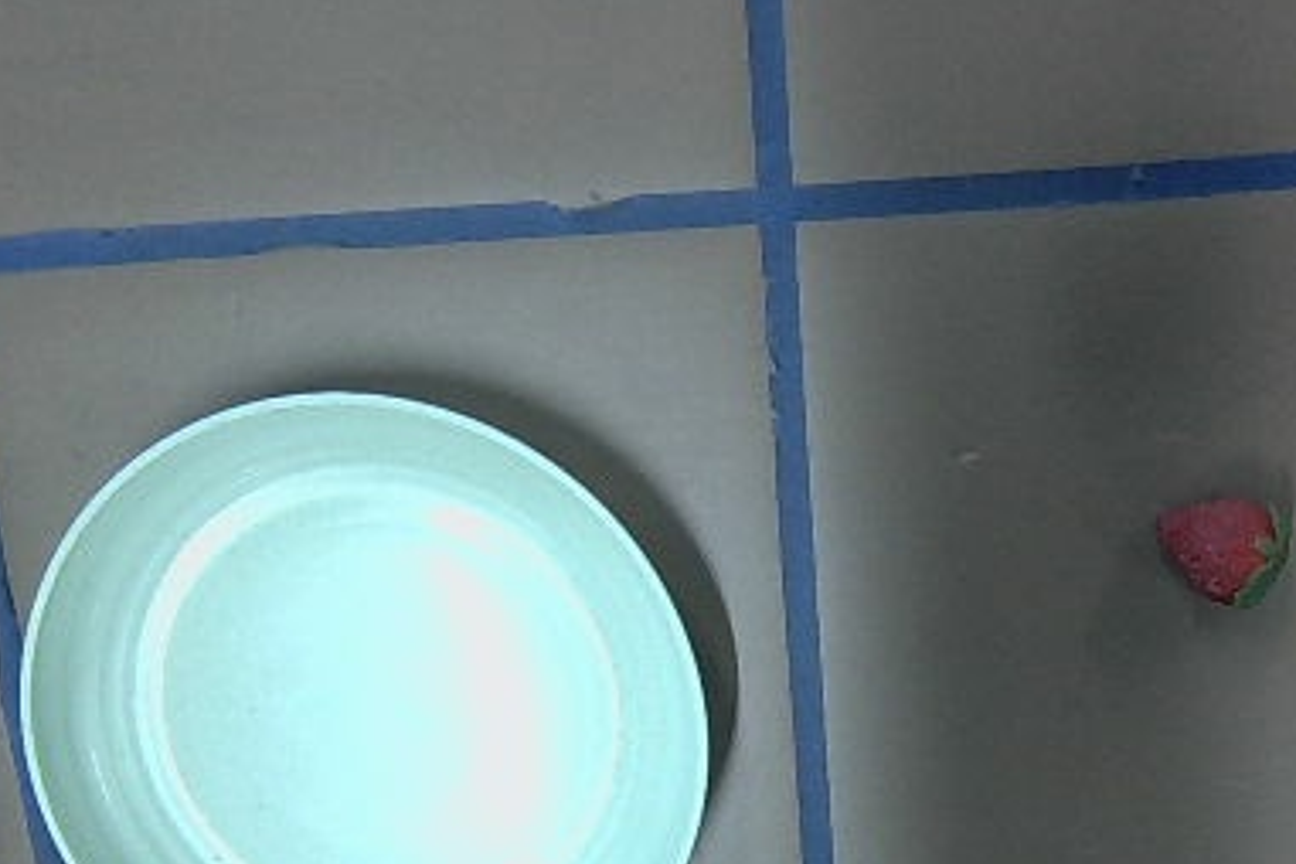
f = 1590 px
object width the strawberry at (1226, 545): 3.4 cm
camera-to-strawberry at (1226, 545) distance: 43.9 cm
